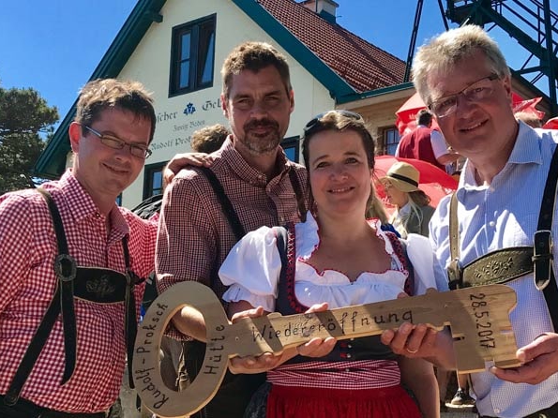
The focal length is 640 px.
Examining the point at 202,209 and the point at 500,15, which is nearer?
the point at 202,209

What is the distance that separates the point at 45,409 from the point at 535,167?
181 centimetres

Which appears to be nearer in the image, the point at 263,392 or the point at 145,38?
the point at 263,392

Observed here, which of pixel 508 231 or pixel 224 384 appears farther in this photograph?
pixel 224 384

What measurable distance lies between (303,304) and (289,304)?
0.05 meters

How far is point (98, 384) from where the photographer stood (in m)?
2.38

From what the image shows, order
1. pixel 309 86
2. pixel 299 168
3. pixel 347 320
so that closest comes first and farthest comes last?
pixel 347 320 < pixel 299 168 < pixel 309 86

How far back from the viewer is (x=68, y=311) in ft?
7.55

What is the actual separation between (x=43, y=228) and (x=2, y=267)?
0.66 ft

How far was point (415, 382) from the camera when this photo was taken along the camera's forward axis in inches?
87.3

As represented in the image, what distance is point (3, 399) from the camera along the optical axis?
7.20 feet

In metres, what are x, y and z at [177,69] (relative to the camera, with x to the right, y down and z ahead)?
(-2.11, -2.91, 13.49)

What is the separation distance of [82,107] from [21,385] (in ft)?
3.66

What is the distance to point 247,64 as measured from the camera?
263 centimetres

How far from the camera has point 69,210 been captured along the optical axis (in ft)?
8.02

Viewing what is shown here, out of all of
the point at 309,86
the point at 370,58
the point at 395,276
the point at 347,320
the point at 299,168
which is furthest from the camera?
the point at 370,58

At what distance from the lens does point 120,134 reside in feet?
8.55

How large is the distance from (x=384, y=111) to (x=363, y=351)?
8.43m

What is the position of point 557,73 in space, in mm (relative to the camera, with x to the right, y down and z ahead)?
(4671, -2273, 10611)

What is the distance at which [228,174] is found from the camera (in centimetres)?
262

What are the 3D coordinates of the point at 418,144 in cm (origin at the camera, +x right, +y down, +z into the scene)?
(132, -61, 601)

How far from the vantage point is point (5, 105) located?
24573 millimetres

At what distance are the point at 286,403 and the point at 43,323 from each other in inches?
35.2
